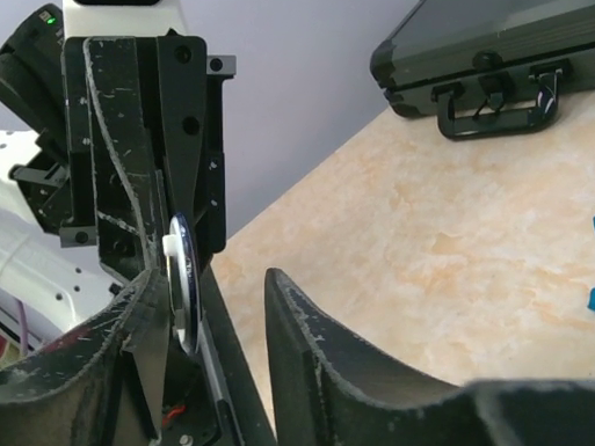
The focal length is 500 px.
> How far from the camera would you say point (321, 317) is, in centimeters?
10.5
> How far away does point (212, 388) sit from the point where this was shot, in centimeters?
55.6
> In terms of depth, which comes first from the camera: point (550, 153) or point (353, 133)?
point (550, 153)
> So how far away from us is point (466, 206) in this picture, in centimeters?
55.0
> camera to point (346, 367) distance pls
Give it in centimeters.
7.9
